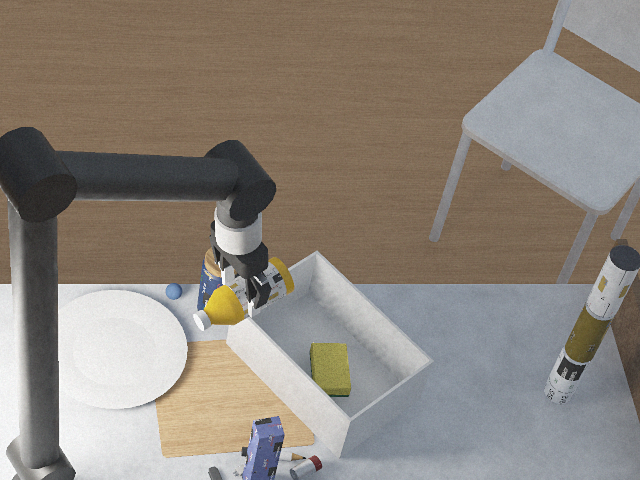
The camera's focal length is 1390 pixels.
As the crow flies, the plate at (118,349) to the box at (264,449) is 0.39 m.
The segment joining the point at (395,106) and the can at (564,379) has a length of 1.87 m.
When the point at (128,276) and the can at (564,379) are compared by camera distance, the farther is the point at (128,276).
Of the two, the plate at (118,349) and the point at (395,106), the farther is the point at (395,106).
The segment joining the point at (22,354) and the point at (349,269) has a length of 1.94 m.
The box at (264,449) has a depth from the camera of 2.19 m.
